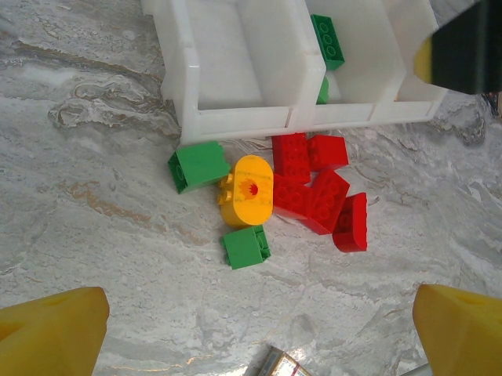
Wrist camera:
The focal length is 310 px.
the yellow lego near (245,199) width across: 1.8 inches.
the small green brick near (323,23) to the yellow lego near (245,199) straight line: 10.2 inches.
the small red lego near (351,230) span: 2.3 inches.
the small red lego near (351,230) grasp width: 1.2 inches.
nearer the camera, the small green brick near (323,23) or the yellow lego near (245,199): The yellow lego.
